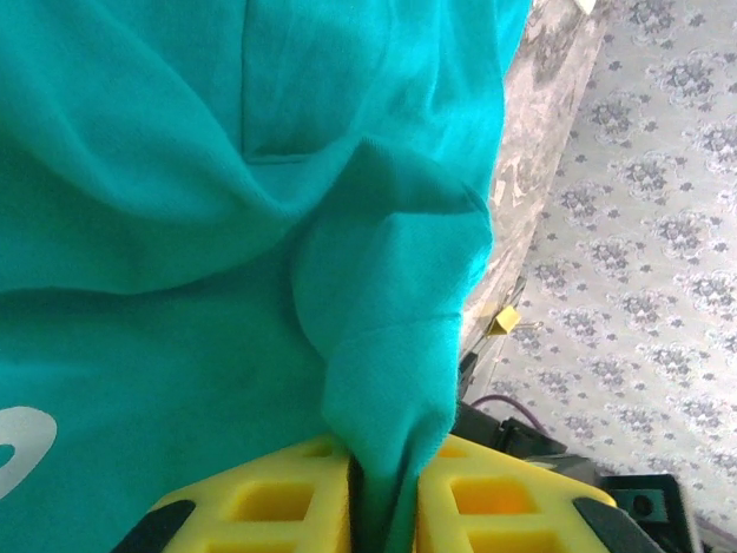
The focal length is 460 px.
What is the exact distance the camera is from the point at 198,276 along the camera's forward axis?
0.098 metres

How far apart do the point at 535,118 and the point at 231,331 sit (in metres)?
0.349

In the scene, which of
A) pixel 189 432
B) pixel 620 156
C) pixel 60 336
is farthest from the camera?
pixel 620 156

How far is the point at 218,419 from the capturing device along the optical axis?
0.384 ft

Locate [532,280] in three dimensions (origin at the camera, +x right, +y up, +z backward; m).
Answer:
(0.250, -0.005, -0.701)

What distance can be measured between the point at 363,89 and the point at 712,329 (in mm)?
659

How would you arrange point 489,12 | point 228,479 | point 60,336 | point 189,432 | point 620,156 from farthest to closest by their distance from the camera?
1. point 620,156
2. point 489,12
3. point 189,432
4. point 60,336
5. point 228,479

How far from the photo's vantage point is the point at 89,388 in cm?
10.1

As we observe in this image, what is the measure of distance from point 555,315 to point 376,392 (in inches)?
27.15

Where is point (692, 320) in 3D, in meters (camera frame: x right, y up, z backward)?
(0.426, -0.057, -0.596)

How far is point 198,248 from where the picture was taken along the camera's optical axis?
0.093m

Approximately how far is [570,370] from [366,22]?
2.332 ft

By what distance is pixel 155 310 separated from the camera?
10.3 centimetres

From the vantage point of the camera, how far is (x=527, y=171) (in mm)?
427

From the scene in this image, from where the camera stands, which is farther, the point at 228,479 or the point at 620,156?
the point at 620,156

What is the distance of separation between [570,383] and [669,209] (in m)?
0.299

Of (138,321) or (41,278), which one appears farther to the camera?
(138,321)

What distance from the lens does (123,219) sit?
0.083 m

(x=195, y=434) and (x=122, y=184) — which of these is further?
(x=195, y=434)

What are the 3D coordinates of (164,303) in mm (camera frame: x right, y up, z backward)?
(-46, -6, -103)

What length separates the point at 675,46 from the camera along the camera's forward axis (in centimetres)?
52.0

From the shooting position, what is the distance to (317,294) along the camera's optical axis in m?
0.105

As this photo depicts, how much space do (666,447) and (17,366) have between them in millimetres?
804
